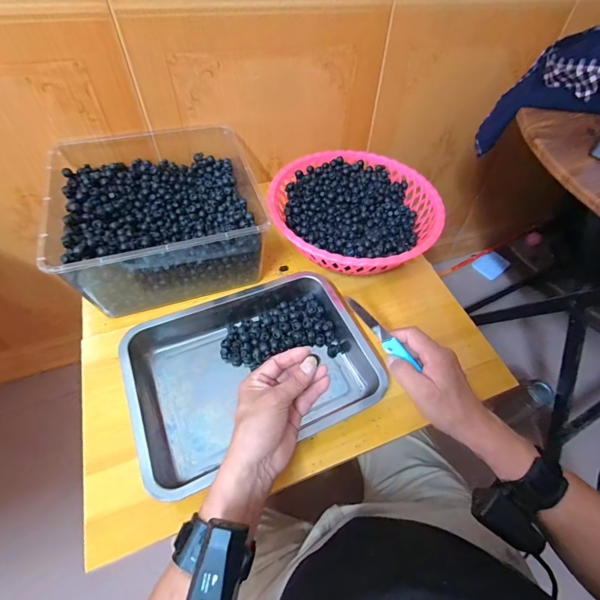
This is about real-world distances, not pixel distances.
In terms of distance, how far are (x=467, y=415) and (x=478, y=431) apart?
18mm

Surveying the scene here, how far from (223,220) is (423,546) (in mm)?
538

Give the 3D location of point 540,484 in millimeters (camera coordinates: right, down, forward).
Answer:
(239, 182, 341)

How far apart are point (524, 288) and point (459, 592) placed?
4.351 ft

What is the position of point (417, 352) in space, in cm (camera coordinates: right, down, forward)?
(12.9, 5.7, 38.4)

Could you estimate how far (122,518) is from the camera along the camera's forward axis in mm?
444

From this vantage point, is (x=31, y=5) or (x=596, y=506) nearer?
(x=596, y=506)

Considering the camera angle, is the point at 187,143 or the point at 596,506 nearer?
the point at 596,506

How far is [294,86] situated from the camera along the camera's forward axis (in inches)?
26.89

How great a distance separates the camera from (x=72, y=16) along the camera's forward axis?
0.513m

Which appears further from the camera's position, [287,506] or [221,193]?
[287,506]

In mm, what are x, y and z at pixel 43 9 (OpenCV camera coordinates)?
(-337, -385, 500)

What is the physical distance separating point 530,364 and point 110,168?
4.001ft

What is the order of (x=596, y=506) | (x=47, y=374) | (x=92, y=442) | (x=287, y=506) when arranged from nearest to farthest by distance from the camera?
(x=596, y=506) < (x=92, y=442) < (x=287, y=506) < (x=47, y=374)

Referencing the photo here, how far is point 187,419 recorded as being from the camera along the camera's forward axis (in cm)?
49.6

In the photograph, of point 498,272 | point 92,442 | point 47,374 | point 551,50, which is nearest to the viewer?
point 92,442

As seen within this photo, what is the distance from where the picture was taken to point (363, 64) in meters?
0.668

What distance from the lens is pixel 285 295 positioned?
604 millimetres

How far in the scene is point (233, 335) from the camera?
559 millimetres

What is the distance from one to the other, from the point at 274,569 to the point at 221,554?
265mm

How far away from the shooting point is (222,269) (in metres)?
0.573

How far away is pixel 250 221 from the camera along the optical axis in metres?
0.585

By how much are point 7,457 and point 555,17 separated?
1.574 m
